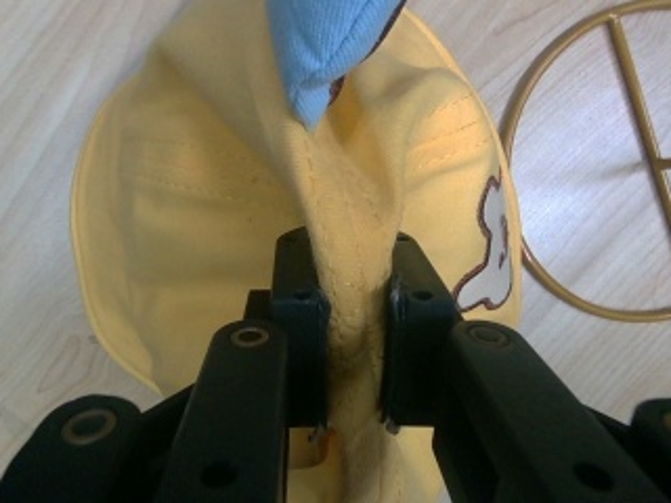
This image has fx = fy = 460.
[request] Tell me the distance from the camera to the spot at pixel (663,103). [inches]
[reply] around 9.4 inches
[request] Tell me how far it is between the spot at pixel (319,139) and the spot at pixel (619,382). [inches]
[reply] around 9.5 inches
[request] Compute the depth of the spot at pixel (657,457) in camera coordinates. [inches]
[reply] around 2.3 inches
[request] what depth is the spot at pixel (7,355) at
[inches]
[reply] around 8.6 inches
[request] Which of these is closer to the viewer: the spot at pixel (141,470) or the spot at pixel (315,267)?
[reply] the spot at pixel (141,470)
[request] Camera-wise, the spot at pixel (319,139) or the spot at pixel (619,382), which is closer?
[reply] the spot at pixel (319,139)
